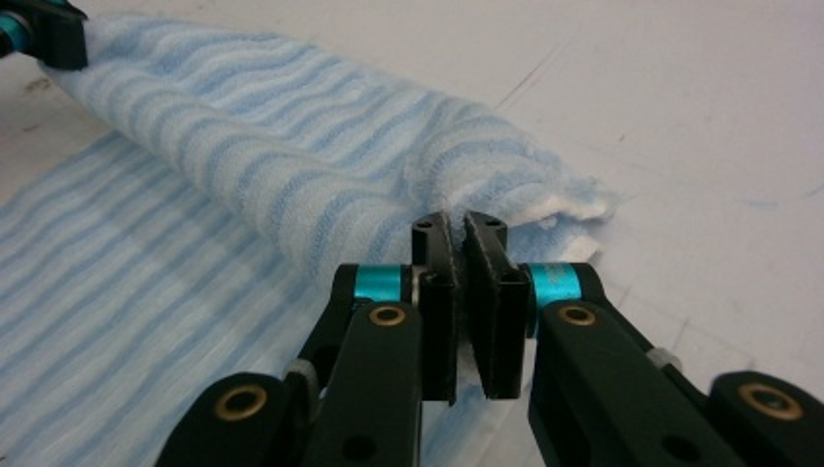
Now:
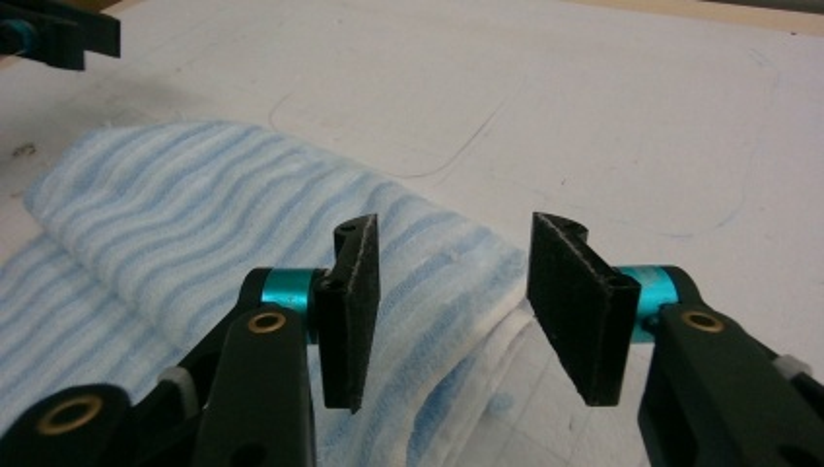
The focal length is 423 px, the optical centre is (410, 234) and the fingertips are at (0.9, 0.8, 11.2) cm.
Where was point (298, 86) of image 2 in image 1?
[327, 27]
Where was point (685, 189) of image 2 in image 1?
[767, 152]
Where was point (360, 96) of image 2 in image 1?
[394, 39]
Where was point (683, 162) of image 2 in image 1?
[765, 121]
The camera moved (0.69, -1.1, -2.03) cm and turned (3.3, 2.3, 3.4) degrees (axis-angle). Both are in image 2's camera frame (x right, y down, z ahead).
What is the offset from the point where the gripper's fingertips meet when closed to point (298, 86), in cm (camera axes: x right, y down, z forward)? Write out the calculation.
In image 1: (327, 27)
Lens distortion: small
Without the rotation = (327, 27) rotated by (-3.3, -2.3, -3.4) degrees = (300, 60)
Disparity in y = 60 - 86 = -26 px
Pixels from centre = 60 - 234 = -174 px
Depth = (focal length * move down - pixels from centre * move ahead) / disparity = (423 * (-1.1) - (-174) * (-2.03)) / (-26) = (-465.3 - 353.22) / (-26) = -818.52 / (-26) = 31.5 cm
Right of the camera = (x - centre x) * depth / focal length = (298 - 410) * 31.5 / 423 = -8.3 cm
Down from the camera = (y - centre y) * depth / focal length = (86 - 234) * 31.5 / 423 = -11.0 cm
From the fingertips = (right, down, depth) - fingertips = (-8.3, -11.0, 31.5) - (0.9, 0.8, 11.2) = (-9.2, -11.8, 20.3) cm
Between the fingers? no
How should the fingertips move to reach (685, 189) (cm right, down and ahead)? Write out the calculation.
In image 1: (767, 152)
Lens distortion: small
Without the rotation = (767, 152) rotated by (-3.3, -2.3, -3.4) degrees = (731, 160)
Disparity in x = 731 - 685 = 46 px
Pixels from centre = 731 - 410 = 321 px
Depth = (focal length * move right - pixels from centre * move ahead) / disparity = (423 * 0.69 - 321 * (-2.03)) / 46 = (291.87 - (-651.63)) / 46 = 943.5 / 46 = 20.5 cm
Right of the camera = (x - centre x) * depth / focal length = (685 - 410) * 20.5 / 423 = 13.3 cm
Down from the camera = (y - centre y) * depth / focal length = (189 - 234) * 20.5 / 423 = -2.2 cm
From the fingertips = (right, down, depth) - fingertips = (13.3, -2.2, 20.5) - (0.9, 0.8, 11.2) = (12.4, -3.0, 9.3) cm
Between the fingers? no
